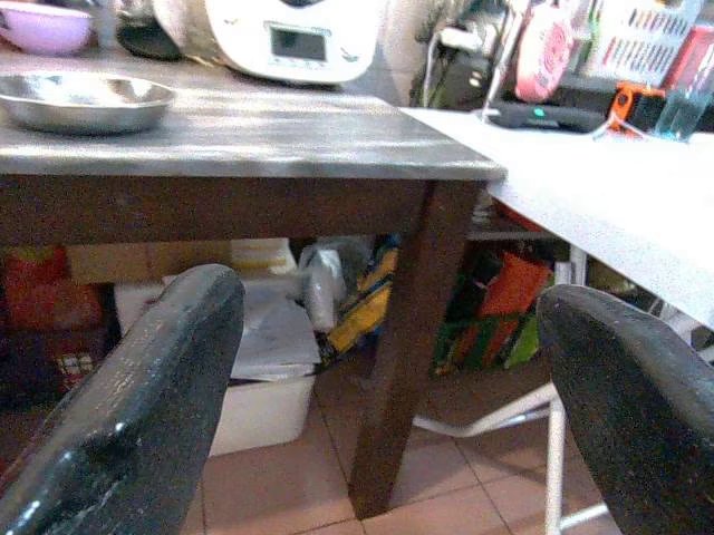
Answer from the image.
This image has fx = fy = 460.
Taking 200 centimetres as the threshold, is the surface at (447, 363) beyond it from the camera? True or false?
false
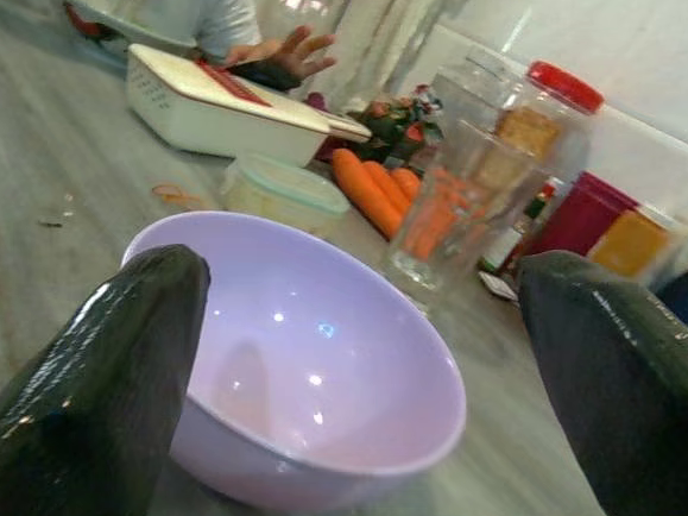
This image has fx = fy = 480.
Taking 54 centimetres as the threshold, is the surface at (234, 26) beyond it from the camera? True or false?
true
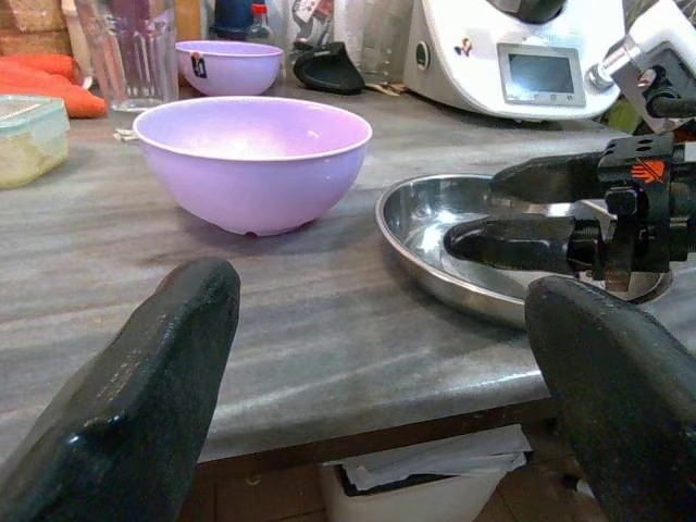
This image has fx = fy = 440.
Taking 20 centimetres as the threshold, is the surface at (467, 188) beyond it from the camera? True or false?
true
